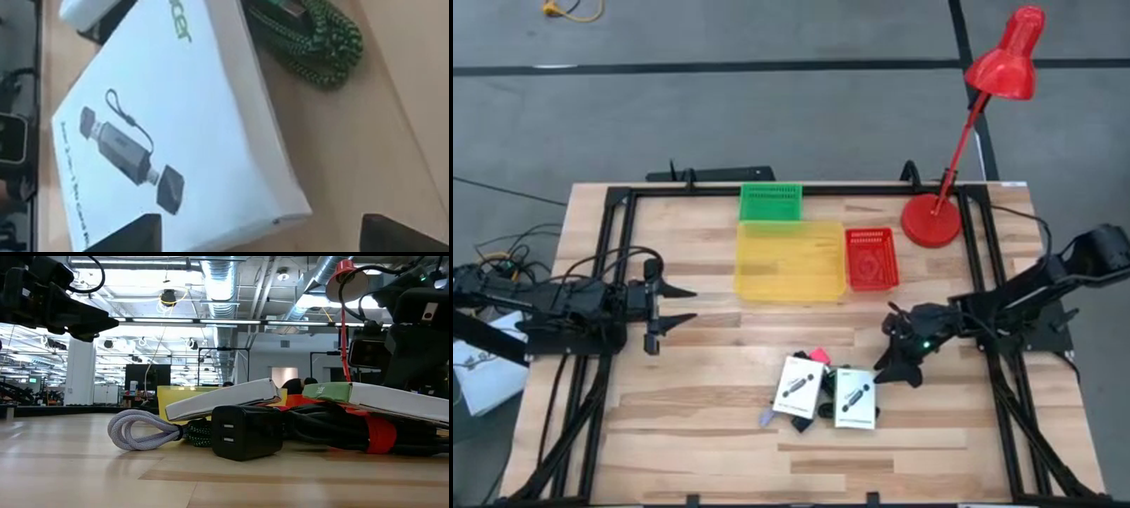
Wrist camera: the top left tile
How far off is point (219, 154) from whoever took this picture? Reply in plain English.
Roughly 11.7 centimeters.
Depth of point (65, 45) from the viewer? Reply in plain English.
36.4 centimeters.
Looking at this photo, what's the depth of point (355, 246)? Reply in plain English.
13.3 centimeters from the camera.
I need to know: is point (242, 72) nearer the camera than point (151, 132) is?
yes
